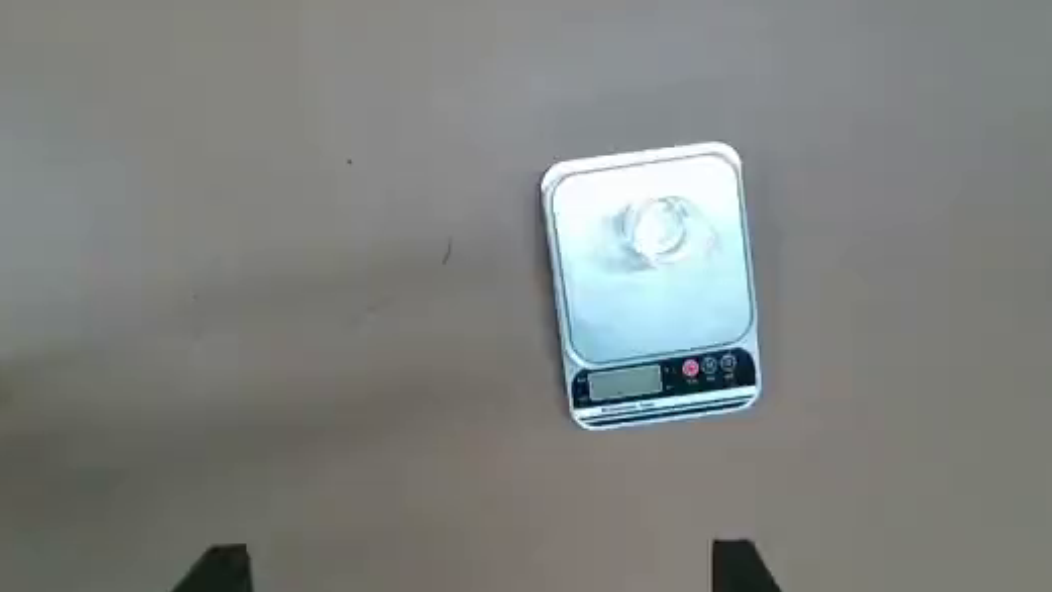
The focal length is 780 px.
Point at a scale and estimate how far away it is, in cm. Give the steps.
Location: (618, 310)
Edge pixels: (636, 151), (671, 420)
Size in pixels = √((671 - 636)² + (420 - 151)²) = 271 px
Actual size ≈ 20.5 cm
Depth = focal length × actual size / size in pixels = 780 × 20.5 / 271 = 59.0 cm
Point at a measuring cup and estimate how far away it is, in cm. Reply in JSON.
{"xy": [661, 231], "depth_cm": 56.0}
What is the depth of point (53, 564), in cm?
61.1
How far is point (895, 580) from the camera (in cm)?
63.5
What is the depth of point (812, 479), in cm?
62.3
